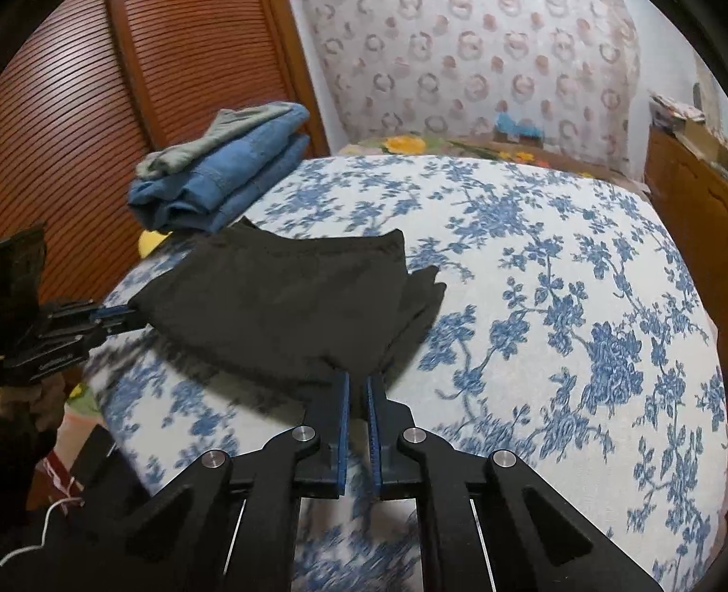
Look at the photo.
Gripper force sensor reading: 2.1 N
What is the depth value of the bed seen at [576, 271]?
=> about 7.0 in
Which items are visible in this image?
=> Robotic grippers, a dark cloth, a stack of folded garments, a floral-patterned cover, a curtain and wooden furniture are visible.
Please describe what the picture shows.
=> The picture shows black robotic grippers handling a dark piece of fabric on a surface covered with a floral-patterned cloth, with a stack of folded clothing nearby.
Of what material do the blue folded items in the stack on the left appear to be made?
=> Denim fabric
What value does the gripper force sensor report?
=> The gripper force sensor reports 2.1 N.
